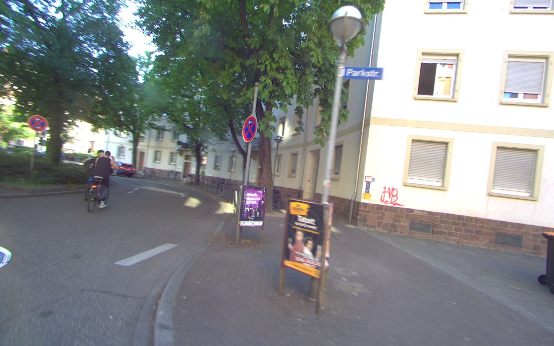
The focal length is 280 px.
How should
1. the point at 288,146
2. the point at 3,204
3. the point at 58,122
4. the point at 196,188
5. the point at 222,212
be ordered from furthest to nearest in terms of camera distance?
the point at 196,188 > the point at 288,146 > the point at 58,122 > the point at 222,212 > the point at 3,204

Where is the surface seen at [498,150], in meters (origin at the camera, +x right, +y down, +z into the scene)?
(7.59, -1.00, 9.80)

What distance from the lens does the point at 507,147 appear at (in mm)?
9611

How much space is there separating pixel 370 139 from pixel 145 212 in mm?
8204

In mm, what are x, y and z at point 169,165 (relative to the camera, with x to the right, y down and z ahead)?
(-14944, -2030, 39033)

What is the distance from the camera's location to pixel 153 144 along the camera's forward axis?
40.6m

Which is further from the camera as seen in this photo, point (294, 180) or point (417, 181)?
point (294, 180)

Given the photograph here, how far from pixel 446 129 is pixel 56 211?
12.3m

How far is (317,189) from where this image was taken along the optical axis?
1612 centimetres

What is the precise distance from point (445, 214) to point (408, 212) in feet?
3.91

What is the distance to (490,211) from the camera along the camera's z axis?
9.67 metres

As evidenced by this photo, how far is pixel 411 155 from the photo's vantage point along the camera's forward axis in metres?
10.4

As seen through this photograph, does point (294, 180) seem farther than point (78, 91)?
Yes

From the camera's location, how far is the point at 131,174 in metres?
31.4

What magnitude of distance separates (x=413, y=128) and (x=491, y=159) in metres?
2.71

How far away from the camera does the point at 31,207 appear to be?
7.65 meters

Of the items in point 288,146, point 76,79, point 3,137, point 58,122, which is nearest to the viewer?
point 76,79

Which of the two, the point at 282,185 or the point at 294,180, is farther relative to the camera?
the point at 282,185

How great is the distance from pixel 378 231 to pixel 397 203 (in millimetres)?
1171

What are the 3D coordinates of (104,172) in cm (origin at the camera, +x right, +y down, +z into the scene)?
(-497, -23, 815)

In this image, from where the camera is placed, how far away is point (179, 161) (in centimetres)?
3805

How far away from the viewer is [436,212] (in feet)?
32.7

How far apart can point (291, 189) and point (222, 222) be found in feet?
38.7
